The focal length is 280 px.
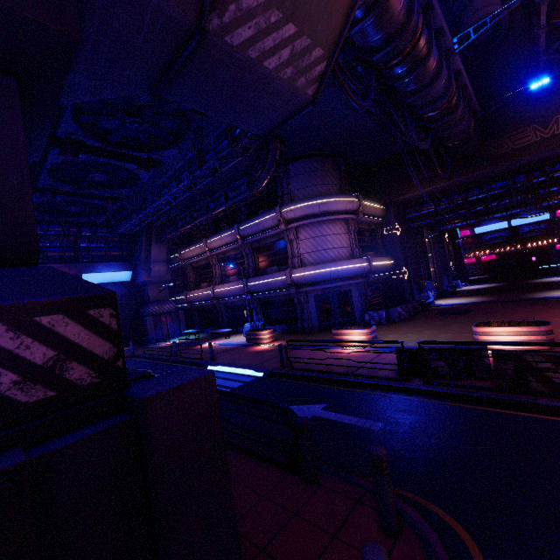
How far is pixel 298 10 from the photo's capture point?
485 centimetres

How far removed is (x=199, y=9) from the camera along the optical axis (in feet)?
13.1

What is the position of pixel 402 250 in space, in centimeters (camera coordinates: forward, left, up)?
(2509, -1094, 263)

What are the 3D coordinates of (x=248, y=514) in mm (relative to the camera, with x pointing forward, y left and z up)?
(4426, 505, -3700)

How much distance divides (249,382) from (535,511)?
9.09 metres

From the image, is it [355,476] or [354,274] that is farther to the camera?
[354,274]

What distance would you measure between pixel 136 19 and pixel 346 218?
57.9 feet

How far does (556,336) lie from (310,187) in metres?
15.4

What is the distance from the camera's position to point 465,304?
21.5 metres

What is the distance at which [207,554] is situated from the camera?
8.45ft

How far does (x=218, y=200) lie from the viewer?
69.1 feet

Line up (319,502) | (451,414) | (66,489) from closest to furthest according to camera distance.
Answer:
(66,489) < (319,502) < (451,414)

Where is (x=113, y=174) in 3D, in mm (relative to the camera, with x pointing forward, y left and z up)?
(17312, 10306, 6519)

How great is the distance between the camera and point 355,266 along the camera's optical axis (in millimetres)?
19359

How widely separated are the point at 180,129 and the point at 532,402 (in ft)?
54.4

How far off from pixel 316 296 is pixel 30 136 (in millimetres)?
17951

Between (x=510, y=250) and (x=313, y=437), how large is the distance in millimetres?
69747

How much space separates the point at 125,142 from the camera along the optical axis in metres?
14.0

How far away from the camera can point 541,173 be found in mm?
20062

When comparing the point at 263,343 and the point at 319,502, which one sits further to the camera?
the point at 263,343

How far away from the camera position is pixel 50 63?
2.91m

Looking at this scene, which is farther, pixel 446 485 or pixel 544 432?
pixel 544 432

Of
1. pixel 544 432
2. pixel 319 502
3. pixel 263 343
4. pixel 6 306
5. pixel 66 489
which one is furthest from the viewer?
pixel 263 343
